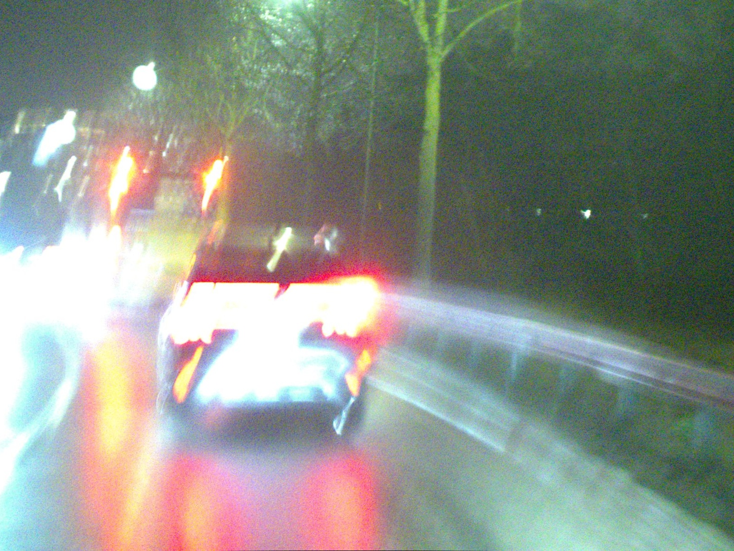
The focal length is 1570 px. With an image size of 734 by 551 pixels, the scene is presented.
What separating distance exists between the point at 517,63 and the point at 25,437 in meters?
13.0

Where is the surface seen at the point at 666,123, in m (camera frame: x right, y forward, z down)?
(8.72, 45.79, -4.38)

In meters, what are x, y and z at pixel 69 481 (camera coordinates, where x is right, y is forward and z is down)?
(-1.91, 10.07, 1.31)

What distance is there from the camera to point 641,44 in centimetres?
3795

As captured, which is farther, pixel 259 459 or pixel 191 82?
pixel 191 82

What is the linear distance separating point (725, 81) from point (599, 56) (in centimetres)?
793

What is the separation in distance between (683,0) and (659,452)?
116 feet

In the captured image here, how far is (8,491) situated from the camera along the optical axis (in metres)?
9.67

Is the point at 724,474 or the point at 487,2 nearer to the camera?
the point at 724,474

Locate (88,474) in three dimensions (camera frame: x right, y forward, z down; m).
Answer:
(-1.89, 10.64, 1.34)

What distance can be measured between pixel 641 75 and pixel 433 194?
46.9ft

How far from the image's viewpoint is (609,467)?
10.3m

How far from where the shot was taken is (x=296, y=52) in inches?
1434

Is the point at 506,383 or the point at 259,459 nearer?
the point at 259,459

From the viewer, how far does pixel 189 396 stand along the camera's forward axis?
12.3m

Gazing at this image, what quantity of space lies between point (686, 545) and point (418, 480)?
2700 mm

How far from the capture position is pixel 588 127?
38.6m

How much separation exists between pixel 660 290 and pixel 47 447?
28.8 m

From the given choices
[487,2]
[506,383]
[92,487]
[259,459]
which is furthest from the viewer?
[487,2]

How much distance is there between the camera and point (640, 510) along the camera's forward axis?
897 cm

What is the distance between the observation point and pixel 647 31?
146ft

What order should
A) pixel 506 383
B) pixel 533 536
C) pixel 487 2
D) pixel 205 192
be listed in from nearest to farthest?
pixel 533 536 → pixel 506 383 → pixel 487 2 → pixel 205 192

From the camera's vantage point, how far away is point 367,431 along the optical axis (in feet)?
41.6
